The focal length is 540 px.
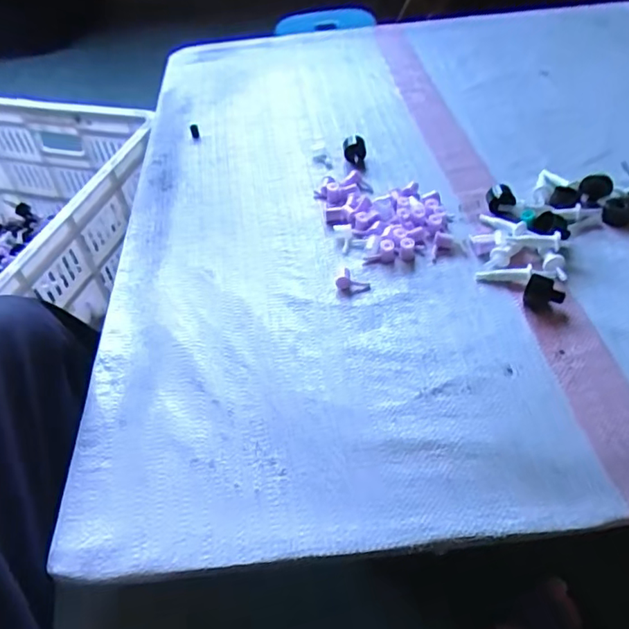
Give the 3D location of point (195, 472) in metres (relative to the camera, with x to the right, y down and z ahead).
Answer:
(-0.100, 0.133, 0.454)

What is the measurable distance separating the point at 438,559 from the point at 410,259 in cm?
47.4

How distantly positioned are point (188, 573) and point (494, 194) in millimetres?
514

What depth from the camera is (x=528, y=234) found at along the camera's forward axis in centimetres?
58.3

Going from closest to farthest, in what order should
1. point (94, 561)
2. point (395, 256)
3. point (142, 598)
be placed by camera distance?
point (94, 561), point (395, 256), point (142, 598)

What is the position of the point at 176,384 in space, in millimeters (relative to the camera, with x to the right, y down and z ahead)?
(-131, 67, 514)

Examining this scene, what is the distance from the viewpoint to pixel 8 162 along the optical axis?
1071mm

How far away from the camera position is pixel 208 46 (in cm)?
99.1

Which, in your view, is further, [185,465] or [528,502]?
[185,465]

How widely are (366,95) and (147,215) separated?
1.268 ft

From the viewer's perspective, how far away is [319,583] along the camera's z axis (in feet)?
2.683

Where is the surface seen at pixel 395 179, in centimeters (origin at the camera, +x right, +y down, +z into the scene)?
(10.6, -17.7, 70.8)

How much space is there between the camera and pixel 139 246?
0.655 meters

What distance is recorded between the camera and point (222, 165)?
0.744 m

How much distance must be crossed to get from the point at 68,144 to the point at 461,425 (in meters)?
0.880

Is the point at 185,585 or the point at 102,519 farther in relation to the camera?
the point at 185,585

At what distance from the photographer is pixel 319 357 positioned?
1.717 feet

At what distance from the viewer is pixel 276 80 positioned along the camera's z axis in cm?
89.5

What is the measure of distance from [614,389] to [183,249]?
46.8 centimetres

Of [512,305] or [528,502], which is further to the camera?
[512,305]

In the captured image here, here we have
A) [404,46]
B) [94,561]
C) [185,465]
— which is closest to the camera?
[94,561]

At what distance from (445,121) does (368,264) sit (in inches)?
12.21

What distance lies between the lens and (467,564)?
78.8cm
